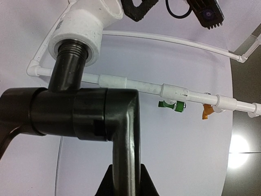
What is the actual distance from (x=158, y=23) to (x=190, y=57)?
27.0 centimetres

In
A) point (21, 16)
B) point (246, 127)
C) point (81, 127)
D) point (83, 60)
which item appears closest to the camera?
point (81, 127)

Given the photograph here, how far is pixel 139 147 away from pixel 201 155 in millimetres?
723

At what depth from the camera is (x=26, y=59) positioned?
35.0cm

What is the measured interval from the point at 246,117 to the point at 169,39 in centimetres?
69.0

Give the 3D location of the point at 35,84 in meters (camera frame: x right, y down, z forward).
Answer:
(-0.320, -0.050, 0.415)

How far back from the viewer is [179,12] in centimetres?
60.0

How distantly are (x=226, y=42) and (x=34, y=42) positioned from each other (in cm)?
100.1

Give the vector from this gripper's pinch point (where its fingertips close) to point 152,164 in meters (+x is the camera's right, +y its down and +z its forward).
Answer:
(0.118, 0.272, 0.527)

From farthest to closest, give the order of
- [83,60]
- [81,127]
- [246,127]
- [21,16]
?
1. [246,127]
2. [21,16]
3. [83,60]
4. [81,127]

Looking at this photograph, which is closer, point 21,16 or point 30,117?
point 30,117

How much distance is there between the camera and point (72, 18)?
76 mm

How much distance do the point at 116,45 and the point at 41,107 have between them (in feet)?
2.628

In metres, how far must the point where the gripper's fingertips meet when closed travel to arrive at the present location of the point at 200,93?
0.279

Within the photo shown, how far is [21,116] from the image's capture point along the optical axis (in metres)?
0.058

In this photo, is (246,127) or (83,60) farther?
(246,127)

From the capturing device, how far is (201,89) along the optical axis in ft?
2.304

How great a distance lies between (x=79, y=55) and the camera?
0.259 ft

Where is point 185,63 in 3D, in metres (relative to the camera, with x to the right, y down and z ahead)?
(0.335, -0.200, 0.745)

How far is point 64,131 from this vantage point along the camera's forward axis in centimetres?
6.3

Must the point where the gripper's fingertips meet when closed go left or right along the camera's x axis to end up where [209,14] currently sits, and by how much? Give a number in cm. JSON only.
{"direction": "right", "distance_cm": 10.4}

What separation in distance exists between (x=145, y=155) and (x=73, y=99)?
64.5 cm

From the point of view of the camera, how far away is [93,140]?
64mm

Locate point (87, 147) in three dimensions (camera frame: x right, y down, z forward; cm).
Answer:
(-19.8, 24.8, 65.5)

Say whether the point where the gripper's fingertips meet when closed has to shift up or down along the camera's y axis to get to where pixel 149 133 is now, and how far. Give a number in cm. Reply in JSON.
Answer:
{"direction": "down", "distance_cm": 12.0}

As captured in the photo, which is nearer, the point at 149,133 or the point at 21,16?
the point at 21,16

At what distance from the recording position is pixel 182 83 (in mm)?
716
